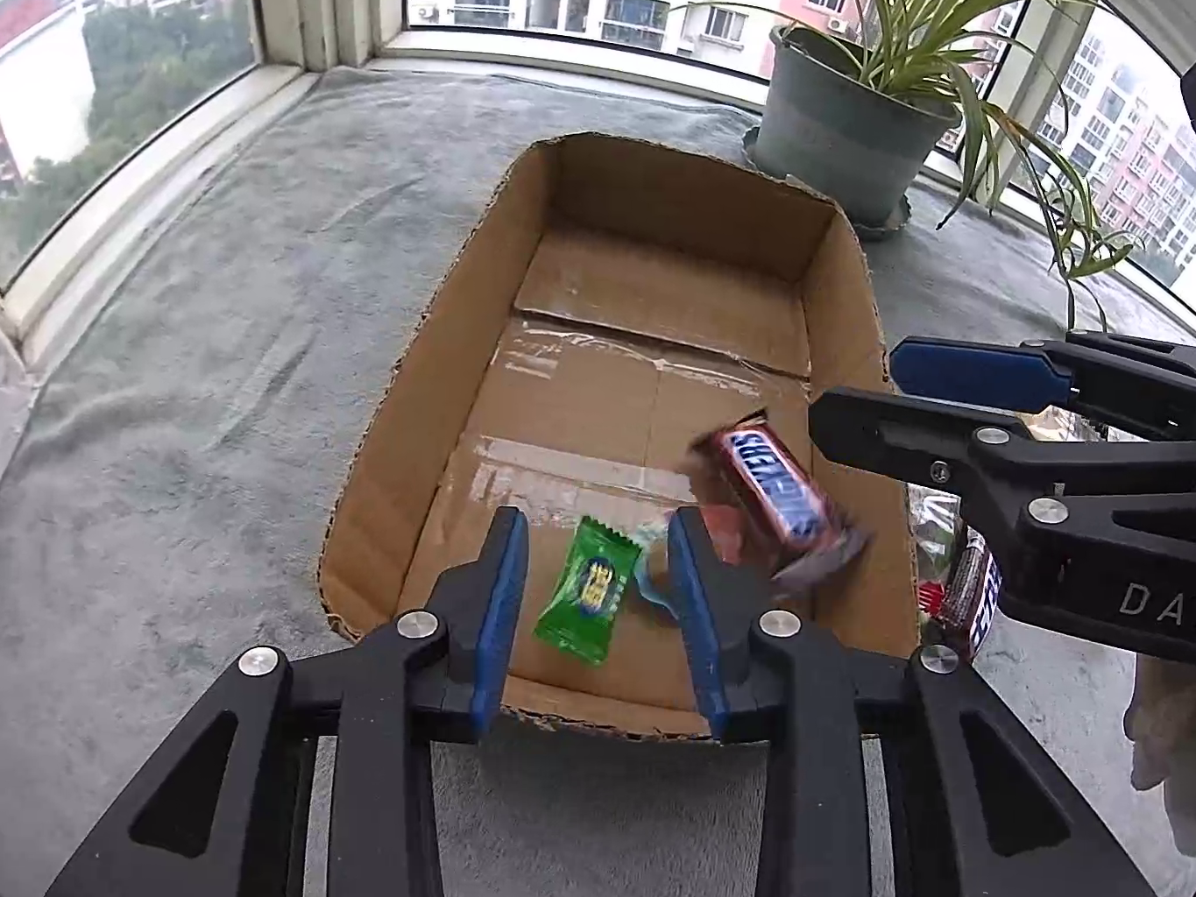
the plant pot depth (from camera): 11.7 inches
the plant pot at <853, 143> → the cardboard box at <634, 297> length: 7.4 inches
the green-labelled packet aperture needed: 0.8 inches
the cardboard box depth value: 10.7 inches
